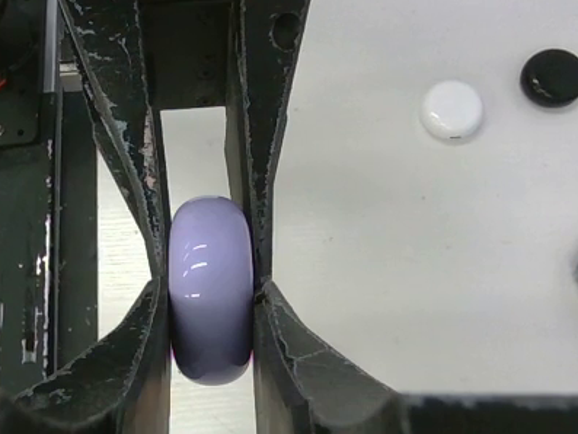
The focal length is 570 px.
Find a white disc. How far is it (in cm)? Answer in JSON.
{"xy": [452, 108], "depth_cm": 45.5}
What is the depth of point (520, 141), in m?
0.457
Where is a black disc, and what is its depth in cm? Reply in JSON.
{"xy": [556, 77], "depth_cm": 45.1}
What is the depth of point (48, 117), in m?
0.506
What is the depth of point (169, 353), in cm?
9.6
